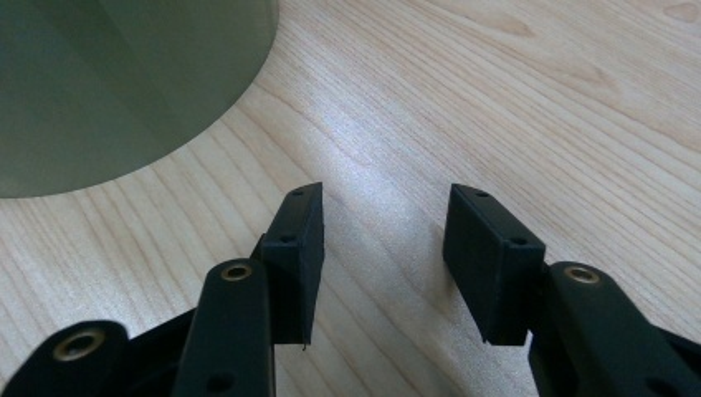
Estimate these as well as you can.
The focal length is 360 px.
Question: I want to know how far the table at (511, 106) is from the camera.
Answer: 13.3cm.

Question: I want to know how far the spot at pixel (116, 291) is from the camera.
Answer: 10.6cm.

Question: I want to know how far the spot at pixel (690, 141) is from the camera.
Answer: 12.6cm.

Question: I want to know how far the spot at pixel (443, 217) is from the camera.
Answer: 11.5cm.

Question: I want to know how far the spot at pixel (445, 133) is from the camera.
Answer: 12.9cm.

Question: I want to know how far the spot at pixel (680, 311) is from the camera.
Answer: 10.2cm.

